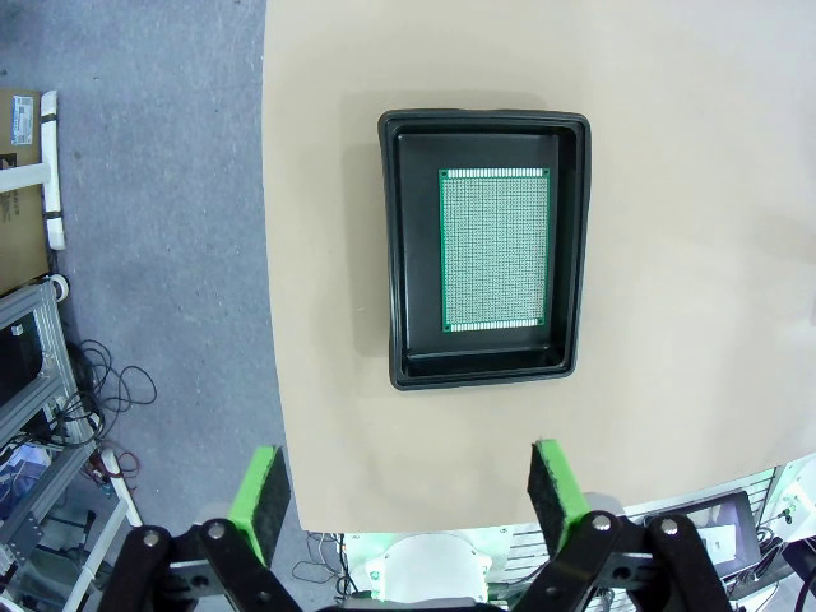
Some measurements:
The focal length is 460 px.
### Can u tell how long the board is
~11.9 centimeters

